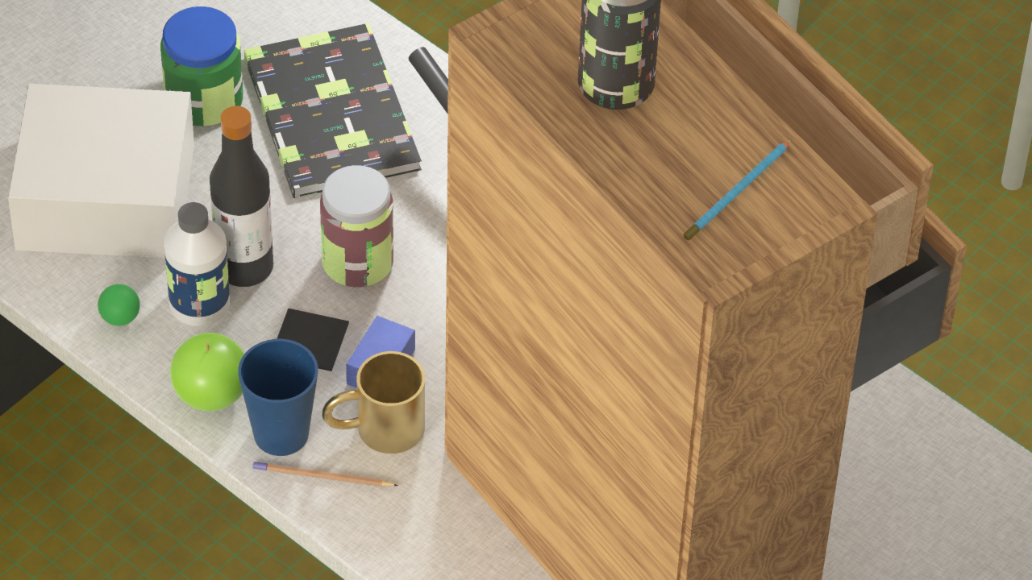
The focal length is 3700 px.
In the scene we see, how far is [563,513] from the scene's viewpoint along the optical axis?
11.408ft

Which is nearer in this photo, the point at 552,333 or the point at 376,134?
the point at 552,333

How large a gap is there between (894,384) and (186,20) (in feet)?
2.73

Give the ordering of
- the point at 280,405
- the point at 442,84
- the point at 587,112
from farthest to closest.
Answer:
the point at 442,84
the point at 280,405
the point at 587,112

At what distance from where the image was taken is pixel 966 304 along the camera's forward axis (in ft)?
15.62

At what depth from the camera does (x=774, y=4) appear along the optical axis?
5.08 metres

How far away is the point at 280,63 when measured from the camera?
3.97 metres

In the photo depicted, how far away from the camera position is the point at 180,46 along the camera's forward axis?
385.6 centimetres

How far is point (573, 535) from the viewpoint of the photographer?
11.425 feet

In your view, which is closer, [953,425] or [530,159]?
[530,159]

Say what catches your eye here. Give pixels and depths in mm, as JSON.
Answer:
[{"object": "mug", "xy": [385, 403], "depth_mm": 3609}]

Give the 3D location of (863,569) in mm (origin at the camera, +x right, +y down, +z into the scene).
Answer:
(338, 272, 3595)

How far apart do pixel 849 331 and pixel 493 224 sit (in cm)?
34.1

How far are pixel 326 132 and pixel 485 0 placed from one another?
119.8 cm

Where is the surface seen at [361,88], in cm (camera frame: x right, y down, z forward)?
(-16.5, -21.6, 394.8)

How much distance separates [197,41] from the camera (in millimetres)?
3861

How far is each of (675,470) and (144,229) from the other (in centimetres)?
80.0

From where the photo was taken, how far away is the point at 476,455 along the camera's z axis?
3.60 meters
